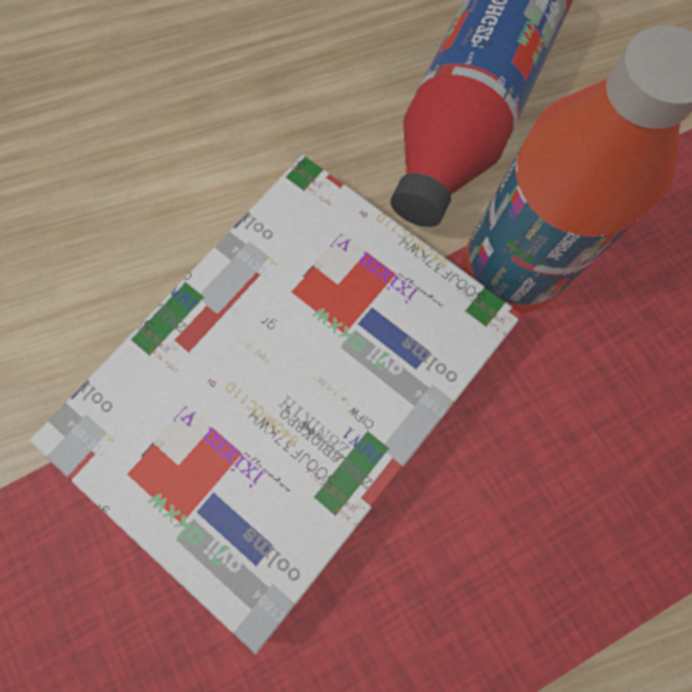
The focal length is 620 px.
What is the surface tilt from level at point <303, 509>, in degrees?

0

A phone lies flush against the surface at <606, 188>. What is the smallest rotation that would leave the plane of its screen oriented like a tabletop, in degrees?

64

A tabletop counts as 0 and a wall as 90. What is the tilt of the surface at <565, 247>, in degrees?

90

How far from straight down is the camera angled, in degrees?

16

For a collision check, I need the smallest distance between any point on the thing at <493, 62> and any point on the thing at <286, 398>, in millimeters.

11

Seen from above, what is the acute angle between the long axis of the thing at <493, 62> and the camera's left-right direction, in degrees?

65

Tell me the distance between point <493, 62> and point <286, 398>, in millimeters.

206

